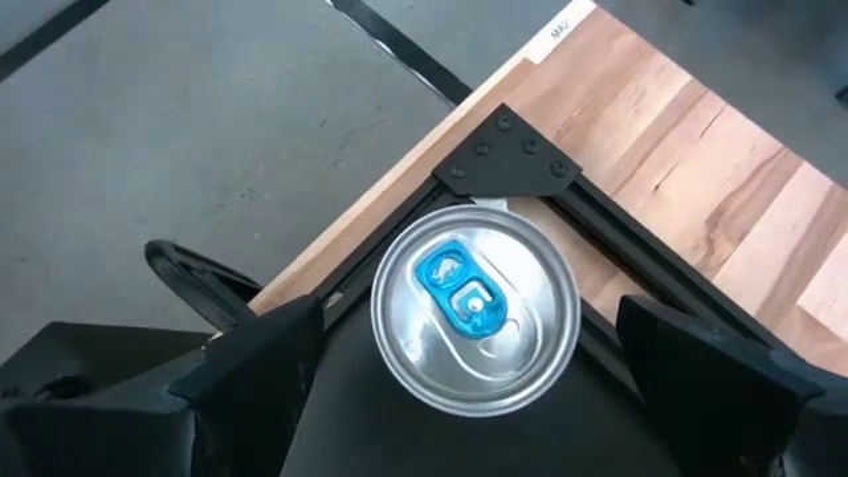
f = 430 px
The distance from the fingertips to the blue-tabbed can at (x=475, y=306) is 0.5 cm.
